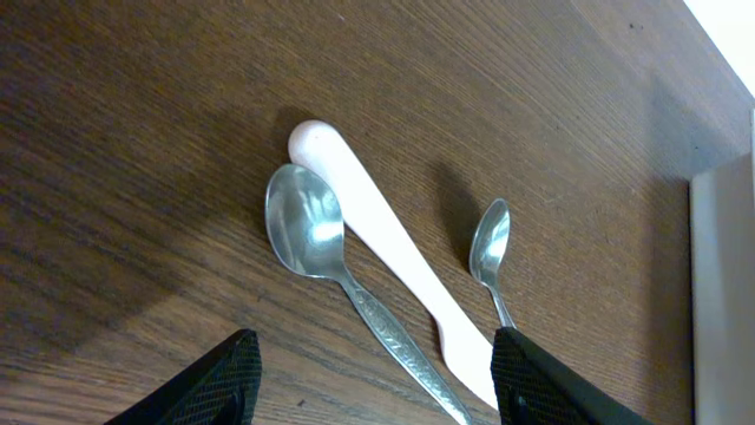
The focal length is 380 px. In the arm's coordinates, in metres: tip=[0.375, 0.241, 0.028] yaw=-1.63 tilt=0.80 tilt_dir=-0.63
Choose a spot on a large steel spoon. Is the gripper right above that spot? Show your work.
Large steel spoon: pixel (325, 249)
Where the gripper would land: (314, 331)
Offset right in the picture ~ -0.002 m
Offset up in the picture ~ 0.028 m
Picture right, in the arm's axes = (cos(yaw), sin(yaw)) = (cos(-1.63), sin(-1.63)) = (-0.059, -0.998)
Picture up, in the arm's axes = (-sin(yaw), cos(yaw)) = (0.998, -0.059)
Move = offset right * picture right + offset up * picture up = -0.002 * (-0.059, -0.998) + 0.028 * (0.998, -0.059) = (0.028, 0.000) m
Target = tip + move = (0.375, 0.241) + (0.028, 0.000) = (0.403, 0.241) m
Length of the move = sqrt(0.028**2 + 0.000**2) = 0.028 m
Lined up (within 0.02 m)? 0.028 >= 0.02, so no
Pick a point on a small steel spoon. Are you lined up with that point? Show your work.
Small steel spoon: pixel (492, 249)
Where the gripper would land: (314, 331)
Offset right in the picture ~ 0.077 m
Offset up in the picture ~ 0.033 m
Picture right, in the arm's axes = (cos(yaw), sin(yaw)) = (cos(-1.63), sin(-1.63)) = (-0.059, -0.998)
Picture up, in the arm's axes = (-sin(yaw), cos(yaw)) = (0.998, -0.059)
Move = offset right * picture right + offset up * picture up = 0.077 * (-0.059, -0.998) + 0.033 * (0.998, -0.059) = (0.028, -0.079) m
Target = tip + move = (0.375, 0.241) + (0.028, -0.079) = (0.403, 0.162) m
Length of the move = sqrt(0.028**2 + (-0.079)**2) = 0.084 m
Lined up (within 0.02 m)? 0.084 >= 0.02, so no
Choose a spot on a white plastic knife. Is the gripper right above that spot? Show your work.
White plastic knife: pixel (389, 249)
Where the gripper would land: (314, 331)
Offset right in the picture ~ 0.028 m
Offset up in the picture ~ 0.030 m
Picture right, in the arm's axes = (cos(yaw), sin(yaw)) = (cos(-1.63), sin(-1.63)) = (-0.059, -0.998)
Picture up, in the arm's axes = (-sin(yaw), cos(yaw)) = (0.998, -0.059)
Move = offset right * picture right + offset up * picture up = 0.028 * (-0.059, -0.998) + 0.030 * (0.998, -0.059) = (0.028, -0.030) m
Target = tip + move = (0.375, 0.241) + (0.028, -0.030) = (0.403, 0.211) m
Length of the move = sqrt(0.028**2 + (-0.030)**2) = 0.041 m
Lined up (within 0.02 m)? 0.041 >= 0.02, so no
